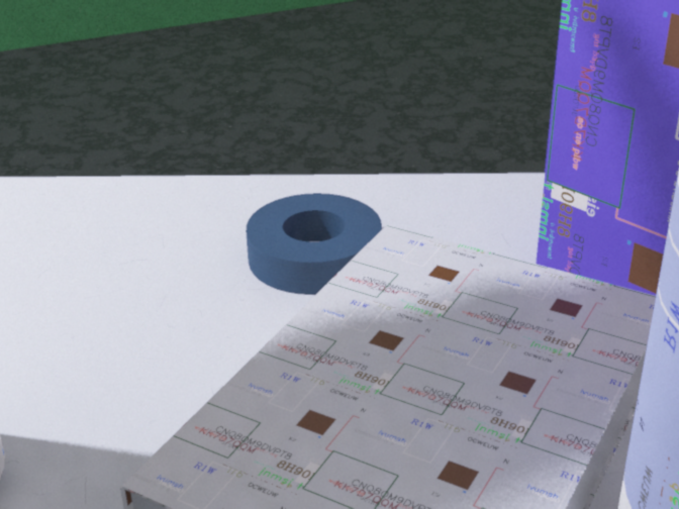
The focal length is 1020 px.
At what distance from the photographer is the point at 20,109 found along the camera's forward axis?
2.827 meters

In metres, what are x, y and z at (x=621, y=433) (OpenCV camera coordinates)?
(0.113, 0.072, 0.409)

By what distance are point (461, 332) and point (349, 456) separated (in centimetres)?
8.5

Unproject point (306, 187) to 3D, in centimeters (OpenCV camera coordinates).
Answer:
(-1.9, -3.9, 59.3)

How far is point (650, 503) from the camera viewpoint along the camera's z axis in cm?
31.0

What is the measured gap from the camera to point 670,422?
0.291m

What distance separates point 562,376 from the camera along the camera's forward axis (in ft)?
1.276

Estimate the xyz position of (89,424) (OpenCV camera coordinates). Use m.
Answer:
(-0.104, 0.071, 0.420)

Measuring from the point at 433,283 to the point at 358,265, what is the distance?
3.6 centimetres

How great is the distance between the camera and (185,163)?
2.530 m

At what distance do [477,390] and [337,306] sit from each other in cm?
7.7

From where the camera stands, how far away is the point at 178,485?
0.343 meters

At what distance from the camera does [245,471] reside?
348 millimetres

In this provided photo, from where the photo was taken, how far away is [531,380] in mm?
387

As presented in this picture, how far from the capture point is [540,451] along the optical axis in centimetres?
35.4

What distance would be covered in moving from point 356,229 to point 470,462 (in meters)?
0.187
